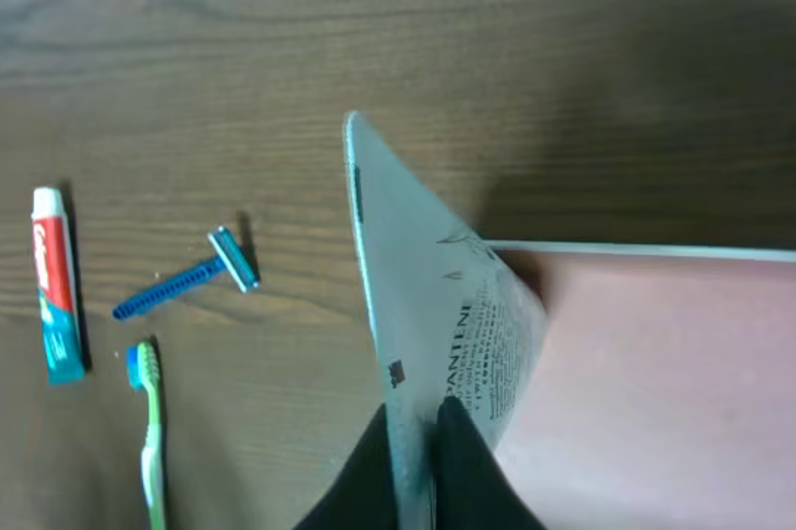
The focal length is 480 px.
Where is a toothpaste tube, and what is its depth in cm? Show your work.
Pixel: (49, 218)
Endpoints: (45, 187), (66, 382)
Size in the image = sqrt((66 - 45)^2 + (382 - 187)^2) = 196 px
Physical size: about 14.6 cm
Depth = focal length * physical size / size in the image = 480 * 14.6 / 196 = 35.8 cm
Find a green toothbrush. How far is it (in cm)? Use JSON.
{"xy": [140, 354], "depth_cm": 32.2}
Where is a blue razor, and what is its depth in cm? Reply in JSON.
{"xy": [229, 262], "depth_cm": 30.3}
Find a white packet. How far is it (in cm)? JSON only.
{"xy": [456, 311], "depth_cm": 11.5}
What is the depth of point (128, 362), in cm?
32.7
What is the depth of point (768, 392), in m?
0.23
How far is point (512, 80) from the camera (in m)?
0.28
